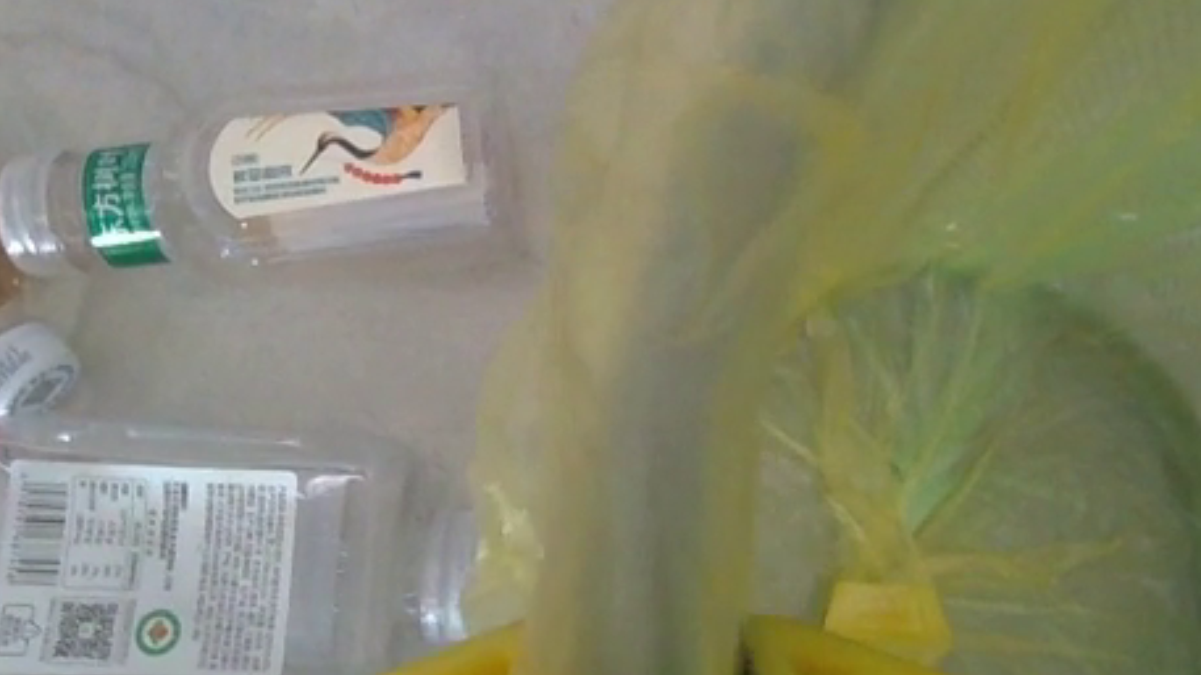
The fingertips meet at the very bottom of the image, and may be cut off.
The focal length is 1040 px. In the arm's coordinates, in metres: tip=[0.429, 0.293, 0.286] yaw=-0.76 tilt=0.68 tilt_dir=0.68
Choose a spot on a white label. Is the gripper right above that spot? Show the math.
White label: at (177, 568)
Going straight down, the gripper lands at: (573, 554)
Error right in the image ~ -0.116 m
Error up in the image ~ -0.001 m
Image right, in the arm's axes = (cos(yaw), sin(yaw)) = (cos(-0.76), sin(-0.76)) = (0.725, -0.689)
Image up, in the arm's axes = (-sin(yaw), cos(yaw)) = (0.689, 0.725)
Move = error right * image right + error up * image up = -0.116 * (0.725, -0.689) + (-0.001) * (0.689, 0.725) = (-0.085, 0.079) m
Target = tip + move = (0.429, 0.293) + (-0.085, 0.079) = (0.344, 0.372) m
Distance to move = sqrt((-0.085)**2 + 0.079**2) = 0.116 m
Lined up (within 0.02 m)? 0.116 >= 0.02, so no
